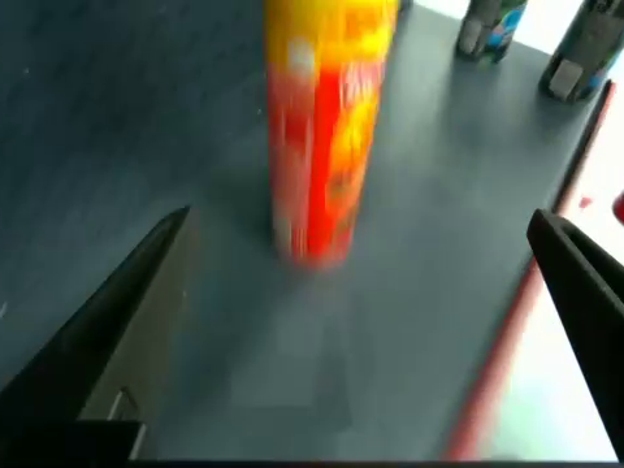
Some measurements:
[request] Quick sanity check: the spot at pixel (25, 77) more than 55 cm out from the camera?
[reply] No
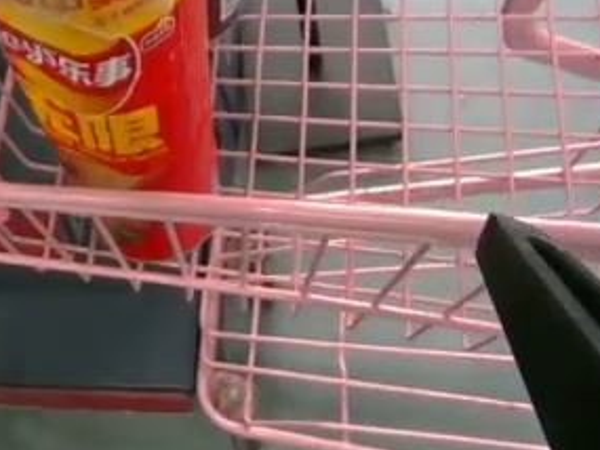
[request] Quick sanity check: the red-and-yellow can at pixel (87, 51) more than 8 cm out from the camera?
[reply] Yes
